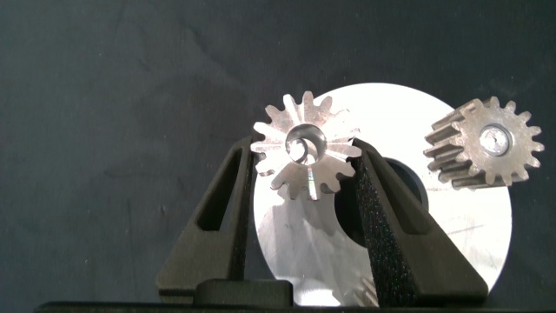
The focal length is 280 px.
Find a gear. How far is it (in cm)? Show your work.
Location: (306, 149)
Endpoints: (300, 103), (312, 199)
Size in the image = √((312 - 300)² + (199 - 103)²) = 97 px
Physical size ≈ 3.6 cm
Depth = focal length · physical size / size in the image = 280 · 3.6 / 97 = 10.4 cm
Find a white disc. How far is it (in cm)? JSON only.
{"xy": [314, 256], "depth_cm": 14.9}
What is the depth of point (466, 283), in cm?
6.5
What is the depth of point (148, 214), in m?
0.16
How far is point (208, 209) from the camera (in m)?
0.08
